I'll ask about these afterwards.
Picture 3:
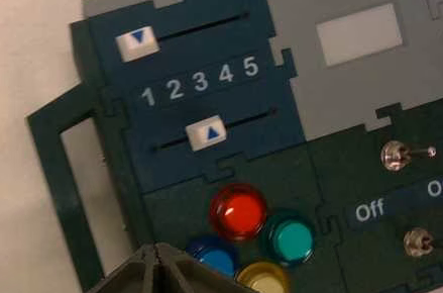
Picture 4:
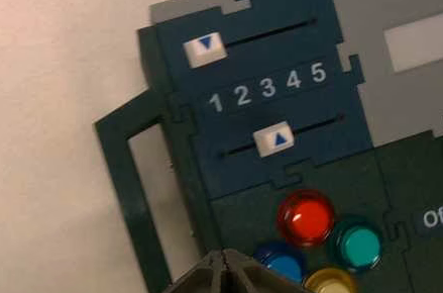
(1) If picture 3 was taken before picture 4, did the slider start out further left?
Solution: yes
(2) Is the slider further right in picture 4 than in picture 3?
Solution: yes
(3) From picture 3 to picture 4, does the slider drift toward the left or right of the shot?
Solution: right
